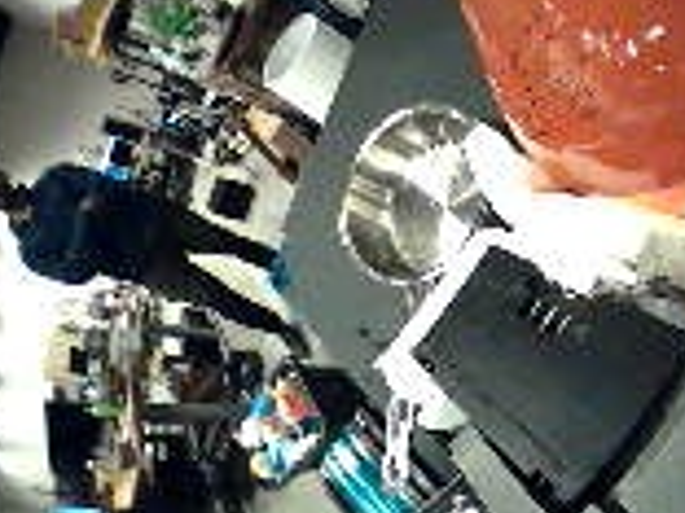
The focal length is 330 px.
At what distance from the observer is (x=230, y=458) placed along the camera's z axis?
8.165 feet

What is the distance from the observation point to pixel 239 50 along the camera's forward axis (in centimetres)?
107.4

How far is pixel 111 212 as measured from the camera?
3.909 ft

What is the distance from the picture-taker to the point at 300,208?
0.629 metres

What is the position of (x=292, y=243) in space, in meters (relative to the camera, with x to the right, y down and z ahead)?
(-0.093, -0.023, 0.628)

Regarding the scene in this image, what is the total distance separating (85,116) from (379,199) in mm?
5582

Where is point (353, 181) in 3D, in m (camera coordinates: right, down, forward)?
(0.014, -0.091, 0.410)

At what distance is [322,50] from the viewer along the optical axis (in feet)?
3.028

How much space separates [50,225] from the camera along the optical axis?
3.353 feet

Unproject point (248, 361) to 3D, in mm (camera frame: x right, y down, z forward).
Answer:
(-655, 760, 2336)

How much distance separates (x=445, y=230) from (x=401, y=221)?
0.062 metres

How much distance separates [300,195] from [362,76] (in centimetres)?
24.9

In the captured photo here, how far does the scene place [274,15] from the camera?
1.091m

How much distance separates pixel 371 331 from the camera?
45.0cm

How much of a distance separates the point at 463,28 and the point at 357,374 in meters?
0.501

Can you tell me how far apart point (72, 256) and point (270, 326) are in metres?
1.058

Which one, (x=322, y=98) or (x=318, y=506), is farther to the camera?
(x=318, y=506)

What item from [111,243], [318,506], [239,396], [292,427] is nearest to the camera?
[111,243]

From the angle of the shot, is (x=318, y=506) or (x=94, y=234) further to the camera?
(x=318, y=506)

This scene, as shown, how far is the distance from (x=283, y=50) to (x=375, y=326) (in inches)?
42.56

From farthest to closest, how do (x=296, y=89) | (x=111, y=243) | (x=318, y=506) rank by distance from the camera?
(x=318, y=506) > (x=111, y=243) > (x=296, y=89)

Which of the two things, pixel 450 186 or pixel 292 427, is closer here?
pixel 450 186

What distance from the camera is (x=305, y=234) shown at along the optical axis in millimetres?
600
